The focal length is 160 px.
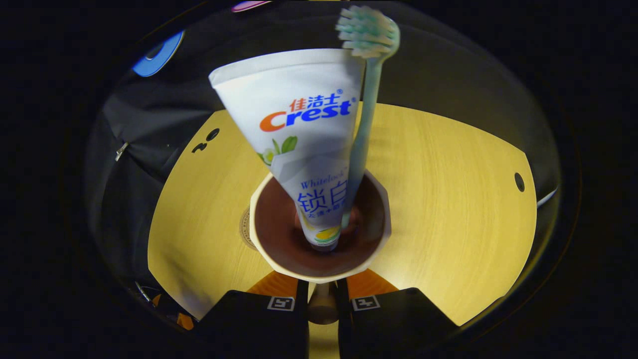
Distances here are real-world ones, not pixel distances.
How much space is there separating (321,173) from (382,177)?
0.193 m

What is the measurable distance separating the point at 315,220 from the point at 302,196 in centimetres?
2.2

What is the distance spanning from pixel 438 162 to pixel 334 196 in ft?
0.818

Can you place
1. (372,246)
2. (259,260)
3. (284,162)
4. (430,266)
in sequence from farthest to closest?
(259,260) > (430,266) > (372,246) > (284,162)

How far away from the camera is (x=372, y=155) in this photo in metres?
0.249

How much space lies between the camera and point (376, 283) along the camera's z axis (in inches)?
3.08

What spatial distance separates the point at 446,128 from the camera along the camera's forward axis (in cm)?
24.0

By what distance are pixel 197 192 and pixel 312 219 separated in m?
0.367

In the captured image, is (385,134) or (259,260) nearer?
(259,260)

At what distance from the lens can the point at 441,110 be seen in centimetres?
23.3

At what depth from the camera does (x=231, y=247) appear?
0.748ft

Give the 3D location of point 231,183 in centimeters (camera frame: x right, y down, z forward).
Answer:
(-17.7, -0.1, 28.7)

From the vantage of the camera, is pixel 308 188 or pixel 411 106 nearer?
pixel 308 188

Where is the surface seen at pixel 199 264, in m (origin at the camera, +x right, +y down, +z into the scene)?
(-0.251, 0.191, 0.221)

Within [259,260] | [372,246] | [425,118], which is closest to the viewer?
[372,246]

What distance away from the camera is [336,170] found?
0.064 m

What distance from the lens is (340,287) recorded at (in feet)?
0.255

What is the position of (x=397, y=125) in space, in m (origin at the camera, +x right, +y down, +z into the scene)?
(0.151, -0.128, 0.266)

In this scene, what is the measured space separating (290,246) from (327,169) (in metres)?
0.076

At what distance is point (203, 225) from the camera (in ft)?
0.851

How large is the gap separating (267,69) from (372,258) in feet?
0.338

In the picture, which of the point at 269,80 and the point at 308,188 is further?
the point at 308,188

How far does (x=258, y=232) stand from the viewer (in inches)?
3.48
